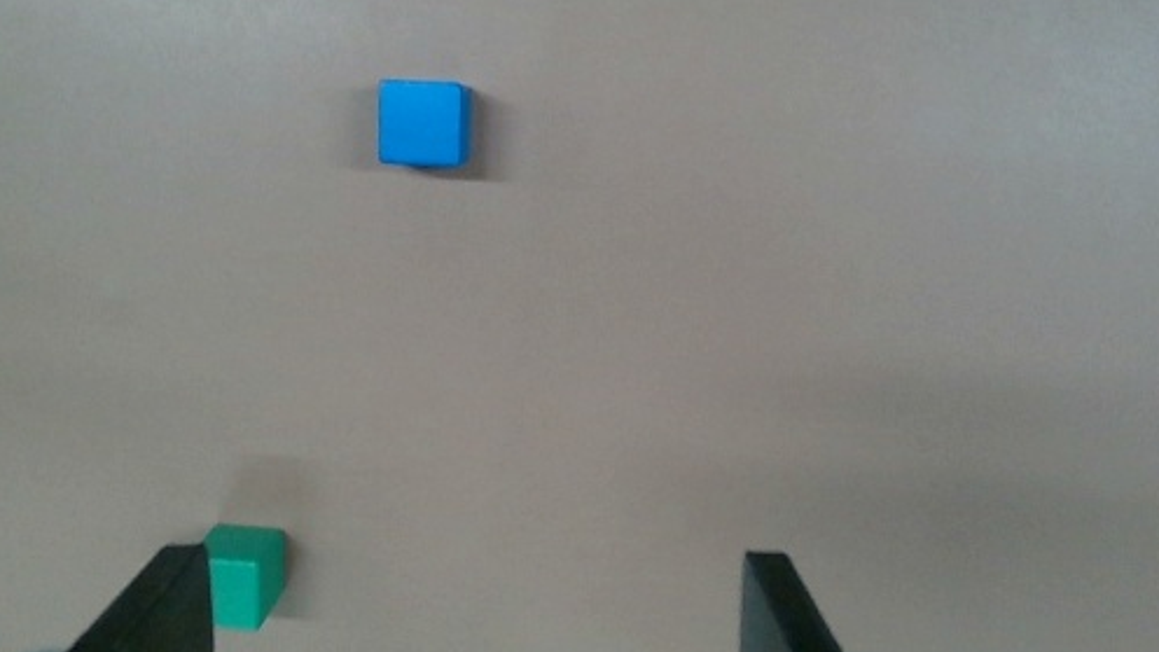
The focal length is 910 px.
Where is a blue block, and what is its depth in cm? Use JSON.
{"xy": [424, 113], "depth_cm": 54.6}
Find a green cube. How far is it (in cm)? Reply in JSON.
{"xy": [246, 557], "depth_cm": 60.2}
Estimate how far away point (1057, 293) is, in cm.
59.2
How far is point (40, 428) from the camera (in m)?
0.636
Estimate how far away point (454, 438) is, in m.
0.625
